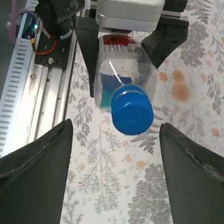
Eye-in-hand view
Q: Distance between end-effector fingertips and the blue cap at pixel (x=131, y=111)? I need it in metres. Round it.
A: 0.03 metres
